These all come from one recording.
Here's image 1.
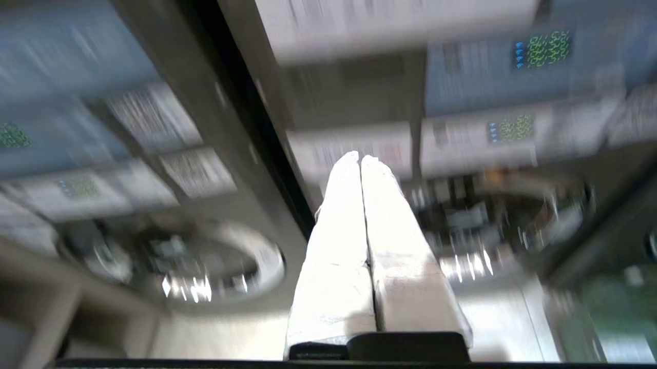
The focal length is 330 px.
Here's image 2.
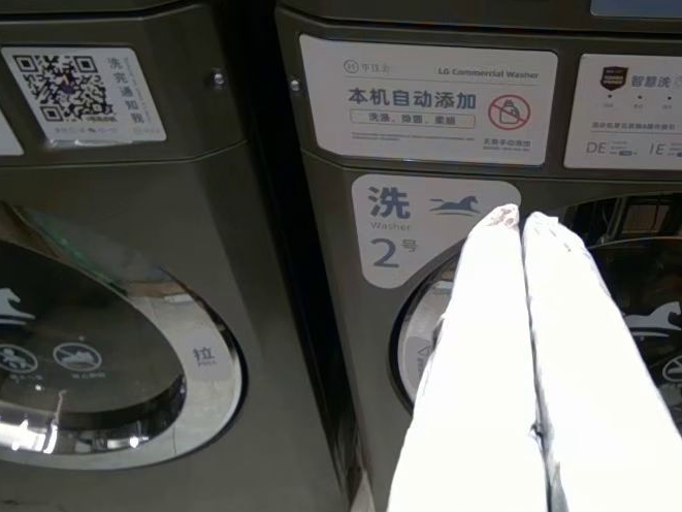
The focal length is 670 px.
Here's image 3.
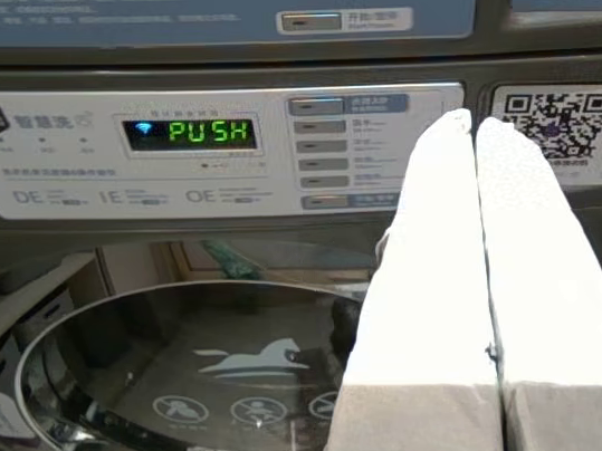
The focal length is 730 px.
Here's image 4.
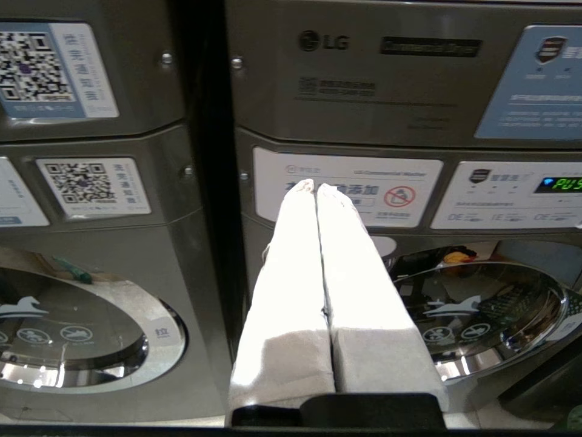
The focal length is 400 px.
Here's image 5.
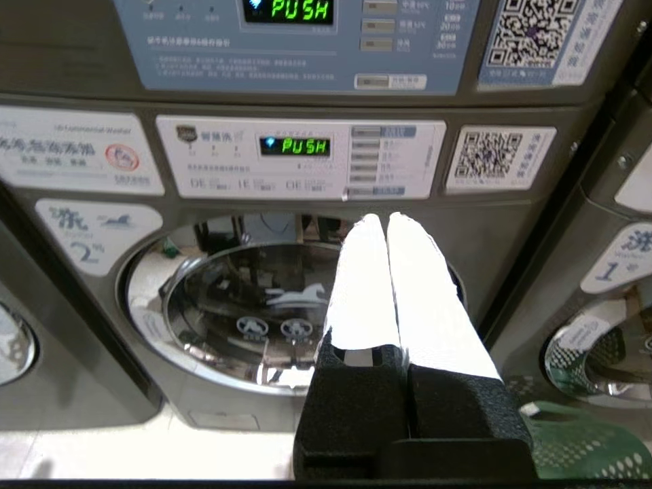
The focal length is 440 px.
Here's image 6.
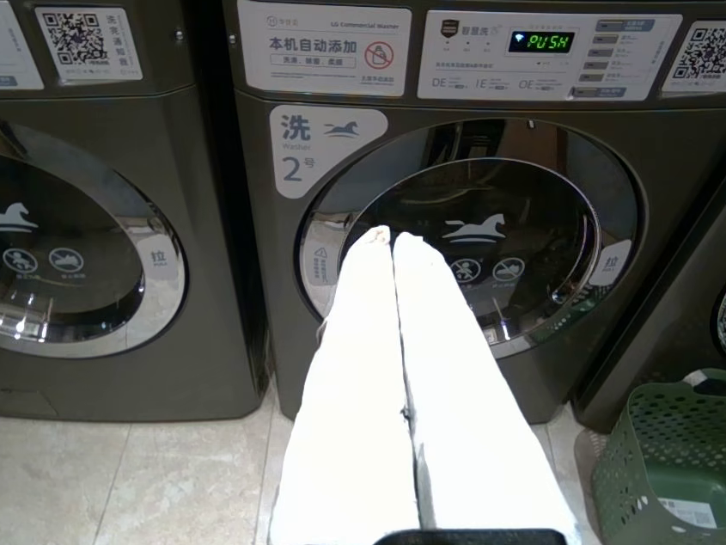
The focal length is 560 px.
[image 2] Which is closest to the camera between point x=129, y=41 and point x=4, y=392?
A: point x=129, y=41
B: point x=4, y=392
A
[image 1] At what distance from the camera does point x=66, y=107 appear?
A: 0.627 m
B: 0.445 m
B
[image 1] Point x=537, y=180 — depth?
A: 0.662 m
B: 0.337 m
A
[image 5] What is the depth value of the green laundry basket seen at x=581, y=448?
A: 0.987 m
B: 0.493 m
A
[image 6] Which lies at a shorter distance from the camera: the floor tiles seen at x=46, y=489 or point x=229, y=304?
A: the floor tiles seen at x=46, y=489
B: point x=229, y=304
B
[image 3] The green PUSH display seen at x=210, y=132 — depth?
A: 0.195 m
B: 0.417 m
B
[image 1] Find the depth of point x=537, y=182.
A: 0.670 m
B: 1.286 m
A
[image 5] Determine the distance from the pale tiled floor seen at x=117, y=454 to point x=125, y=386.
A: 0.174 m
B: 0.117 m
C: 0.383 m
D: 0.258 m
D
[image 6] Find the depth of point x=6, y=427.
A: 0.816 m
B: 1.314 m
B
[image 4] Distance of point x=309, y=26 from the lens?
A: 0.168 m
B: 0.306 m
B
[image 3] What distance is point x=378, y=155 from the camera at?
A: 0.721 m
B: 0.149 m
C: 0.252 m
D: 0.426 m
D
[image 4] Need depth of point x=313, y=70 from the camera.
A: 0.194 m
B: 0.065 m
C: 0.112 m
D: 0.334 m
D
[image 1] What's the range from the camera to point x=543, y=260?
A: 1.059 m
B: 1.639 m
A
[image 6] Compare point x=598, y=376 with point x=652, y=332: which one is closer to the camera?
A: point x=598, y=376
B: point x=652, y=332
B
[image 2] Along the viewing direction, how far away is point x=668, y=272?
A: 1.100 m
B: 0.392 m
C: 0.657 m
C
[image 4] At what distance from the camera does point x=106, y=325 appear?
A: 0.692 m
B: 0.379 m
A
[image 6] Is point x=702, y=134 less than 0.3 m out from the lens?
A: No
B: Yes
A
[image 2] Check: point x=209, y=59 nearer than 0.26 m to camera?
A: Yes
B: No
B
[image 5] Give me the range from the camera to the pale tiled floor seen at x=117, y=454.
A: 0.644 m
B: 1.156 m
B
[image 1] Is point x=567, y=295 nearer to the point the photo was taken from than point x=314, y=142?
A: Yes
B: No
B
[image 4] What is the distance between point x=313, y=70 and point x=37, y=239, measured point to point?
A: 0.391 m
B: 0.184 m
A
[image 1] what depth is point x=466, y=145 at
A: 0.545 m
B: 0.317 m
A
